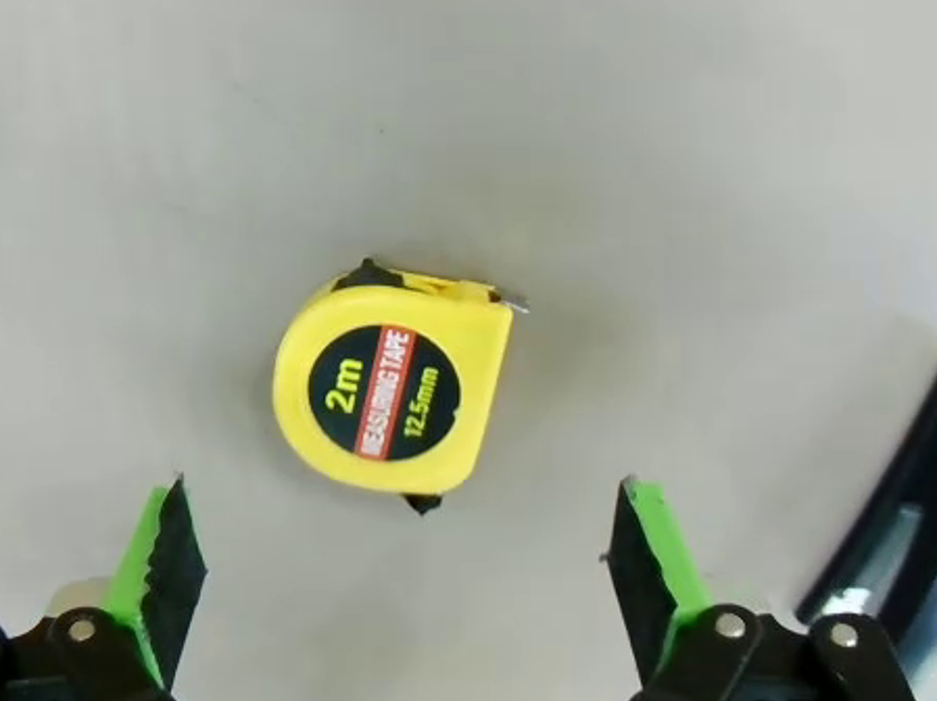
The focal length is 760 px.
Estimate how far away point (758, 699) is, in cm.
8.3
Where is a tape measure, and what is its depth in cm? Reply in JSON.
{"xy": [389, 359], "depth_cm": 18.8}
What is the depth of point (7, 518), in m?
0.235
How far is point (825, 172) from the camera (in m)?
0.194
